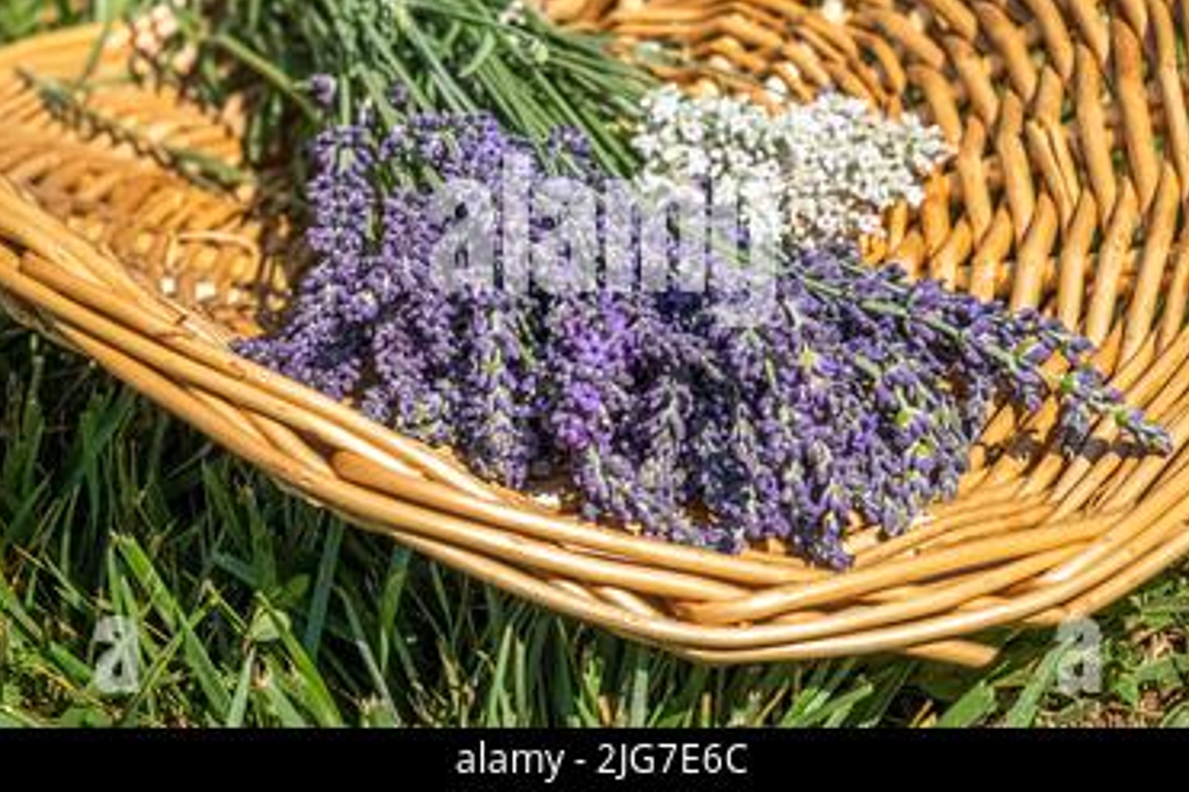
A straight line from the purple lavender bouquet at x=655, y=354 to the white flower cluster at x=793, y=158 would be 11.8 cm long.
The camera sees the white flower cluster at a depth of 84.3 cm.
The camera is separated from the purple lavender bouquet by 74.7 cm.
